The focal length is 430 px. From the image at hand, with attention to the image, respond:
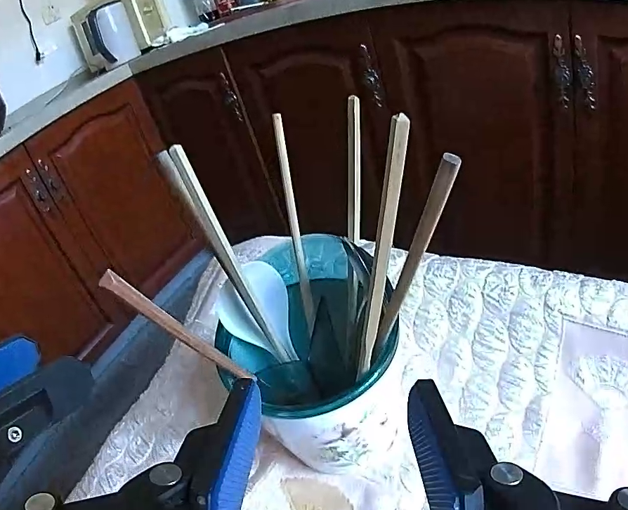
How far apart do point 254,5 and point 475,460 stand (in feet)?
4.532

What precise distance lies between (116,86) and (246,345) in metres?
1.161

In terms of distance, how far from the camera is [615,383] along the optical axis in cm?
26.2

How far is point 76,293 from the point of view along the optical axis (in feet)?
3.649

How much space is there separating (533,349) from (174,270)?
1.305 meters

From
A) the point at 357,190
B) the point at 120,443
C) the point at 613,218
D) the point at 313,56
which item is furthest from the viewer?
the point at 313,56

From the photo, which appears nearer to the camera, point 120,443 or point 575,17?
point 120,443

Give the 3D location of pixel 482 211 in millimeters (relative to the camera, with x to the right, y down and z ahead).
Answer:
(385, -104, 937)

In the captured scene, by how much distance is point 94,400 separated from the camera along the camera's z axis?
115.3cm

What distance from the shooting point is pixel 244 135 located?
113.5 cm

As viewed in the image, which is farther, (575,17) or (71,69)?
(71,69)

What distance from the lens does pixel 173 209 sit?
1390mm

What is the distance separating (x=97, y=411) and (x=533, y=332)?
1.219 metres

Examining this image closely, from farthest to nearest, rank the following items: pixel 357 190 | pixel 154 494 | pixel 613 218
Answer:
pixel 613 218 > pixel 357 190 > pixel 154 494

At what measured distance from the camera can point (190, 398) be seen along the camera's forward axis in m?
0.386

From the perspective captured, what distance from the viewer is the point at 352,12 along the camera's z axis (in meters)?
0.783

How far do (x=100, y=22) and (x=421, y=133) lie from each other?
1.051m

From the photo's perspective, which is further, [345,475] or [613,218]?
[613,218]

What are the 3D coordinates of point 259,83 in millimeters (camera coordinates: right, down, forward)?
(-136, -424, 1009)

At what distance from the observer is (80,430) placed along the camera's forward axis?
1.073 m

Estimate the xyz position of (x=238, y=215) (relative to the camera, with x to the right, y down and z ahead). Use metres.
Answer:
(-0.241, -0.127, 1.368)

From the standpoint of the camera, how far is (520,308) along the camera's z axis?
1.053 ft

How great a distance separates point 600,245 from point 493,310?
69.6cm
